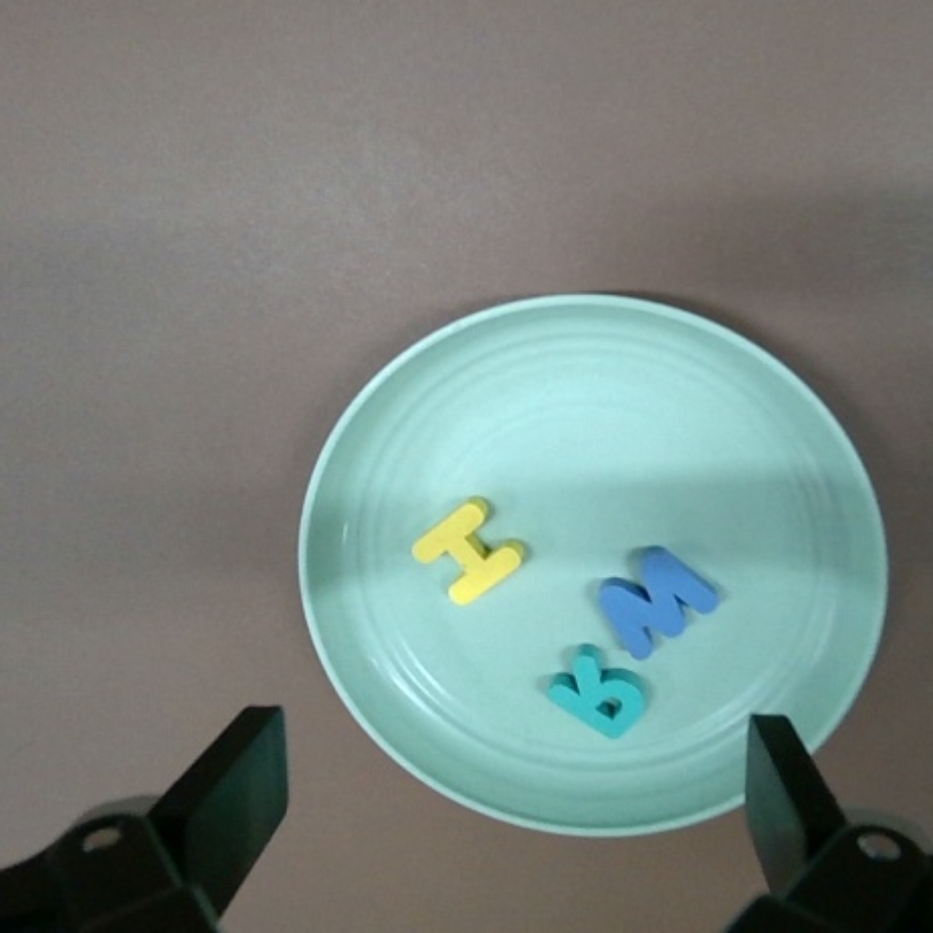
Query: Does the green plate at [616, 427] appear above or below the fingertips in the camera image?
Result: Above.
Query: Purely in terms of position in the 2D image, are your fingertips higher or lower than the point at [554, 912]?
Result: Higher.
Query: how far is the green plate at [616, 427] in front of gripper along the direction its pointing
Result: 11.2 centimeters.
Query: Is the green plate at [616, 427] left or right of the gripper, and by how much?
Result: Right: 2.7 centimeters.
